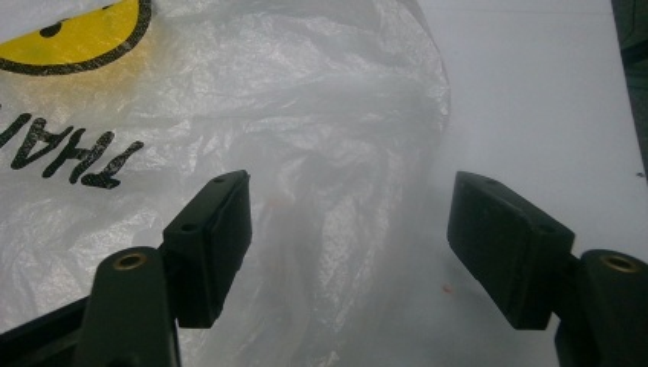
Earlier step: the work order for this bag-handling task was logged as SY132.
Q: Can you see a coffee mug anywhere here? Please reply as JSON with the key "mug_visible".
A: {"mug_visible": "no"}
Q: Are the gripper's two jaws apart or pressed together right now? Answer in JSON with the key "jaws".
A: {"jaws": "apart"}
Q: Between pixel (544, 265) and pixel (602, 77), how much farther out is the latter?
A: Approximately 7.1 centimetres
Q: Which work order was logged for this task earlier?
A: The work order logged earlier was SY132.
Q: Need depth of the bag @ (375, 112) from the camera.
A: Approximately 13.4 centimetres
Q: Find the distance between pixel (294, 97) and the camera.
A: Approximately 14.8 centimetres
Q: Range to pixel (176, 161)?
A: Approximately 12.3 centimetres
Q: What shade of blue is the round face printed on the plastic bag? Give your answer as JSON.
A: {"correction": "The printed face is not blue", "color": "yellow"}
